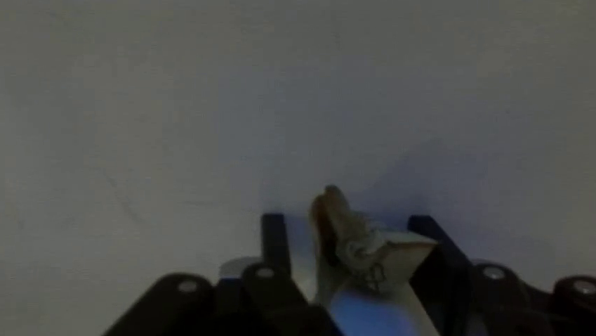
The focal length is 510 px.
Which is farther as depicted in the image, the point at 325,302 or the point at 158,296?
the point at 325,302

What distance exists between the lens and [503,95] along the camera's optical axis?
0.15 m

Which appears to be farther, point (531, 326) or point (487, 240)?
point (487, 240)

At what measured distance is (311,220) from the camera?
168 mm

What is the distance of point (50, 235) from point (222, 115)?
75 millimetres

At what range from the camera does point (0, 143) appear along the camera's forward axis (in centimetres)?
14.6

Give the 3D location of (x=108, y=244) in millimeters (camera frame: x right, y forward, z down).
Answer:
(-65, 171, 26)

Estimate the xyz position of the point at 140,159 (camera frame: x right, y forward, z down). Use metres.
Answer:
(-0.048, 0.153, -0.002)

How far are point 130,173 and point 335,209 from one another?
2.56 inches

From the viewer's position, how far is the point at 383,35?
0.14 metres

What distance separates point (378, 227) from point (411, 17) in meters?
0.06

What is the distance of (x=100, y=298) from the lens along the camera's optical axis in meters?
0.18

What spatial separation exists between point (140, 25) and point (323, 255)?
87mm

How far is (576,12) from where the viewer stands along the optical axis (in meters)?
0.14

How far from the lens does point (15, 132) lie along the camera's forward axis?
144 millimetres

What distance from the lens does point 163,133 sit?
0.485 ft

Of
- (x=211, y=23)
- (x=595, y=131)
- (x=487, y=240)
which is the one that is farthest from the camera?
(x=487, y=240)

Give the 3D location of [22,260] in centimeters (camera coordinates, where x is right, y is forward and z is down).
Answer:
(-9.6, 17.2, 3.2)

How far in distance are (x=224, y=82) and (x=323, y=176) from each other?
0.04 m

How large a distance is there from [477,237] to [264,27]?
10.3 centimetres

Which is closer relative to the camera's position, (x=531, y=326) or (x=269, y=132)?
(x=531, y=326)

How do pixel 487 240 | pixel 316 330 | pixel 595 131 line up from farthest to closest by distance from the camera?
pixel 487 240 > pixel 595 131 > pixel 316 330

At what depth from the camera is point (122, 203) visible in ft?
0.53
